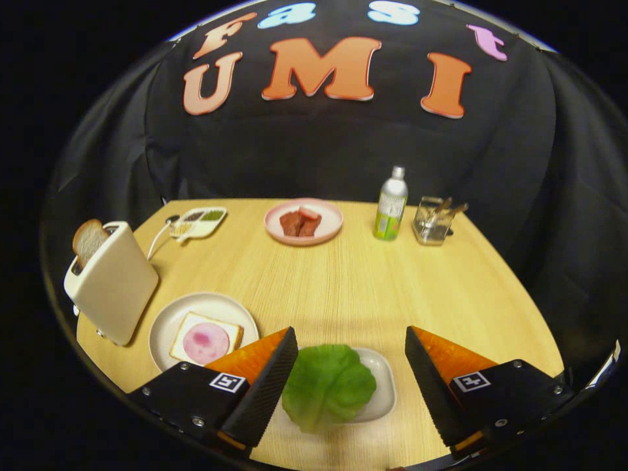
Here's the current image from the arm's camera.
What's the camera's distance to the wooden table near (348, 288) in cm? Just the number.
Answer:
35
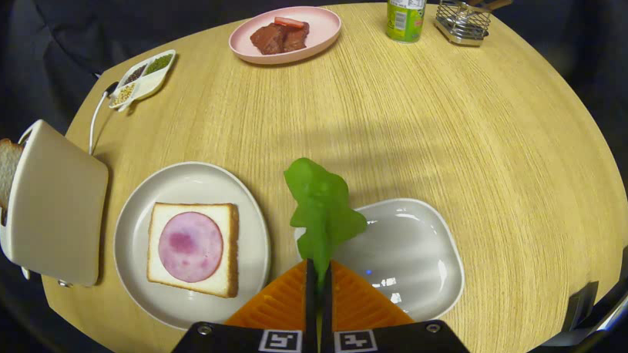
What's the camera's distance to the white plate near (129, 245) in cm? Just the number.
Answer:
23
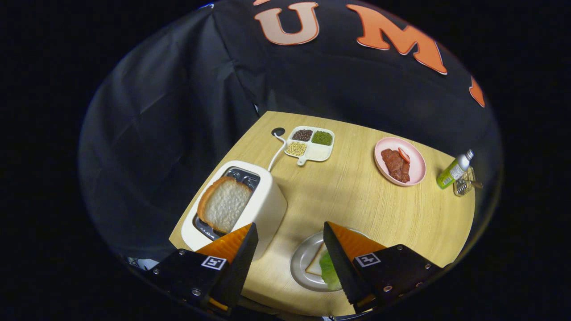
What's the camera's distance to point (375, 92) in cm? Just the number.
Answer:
43
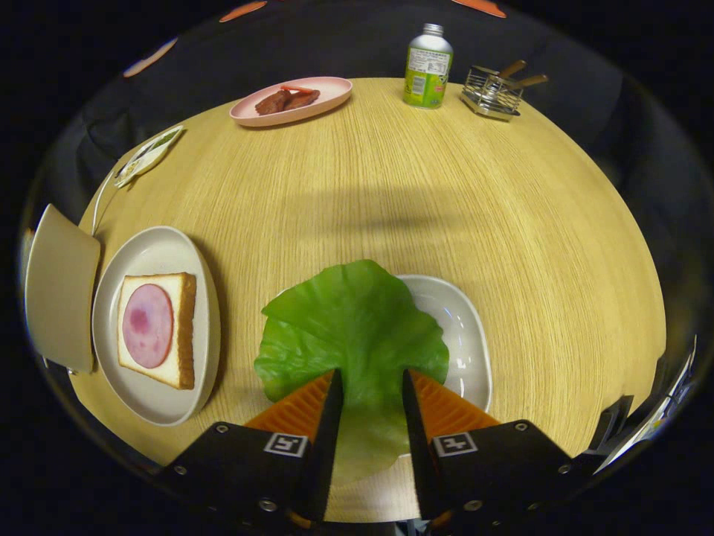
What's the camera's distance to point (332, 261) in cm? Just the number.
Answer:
18
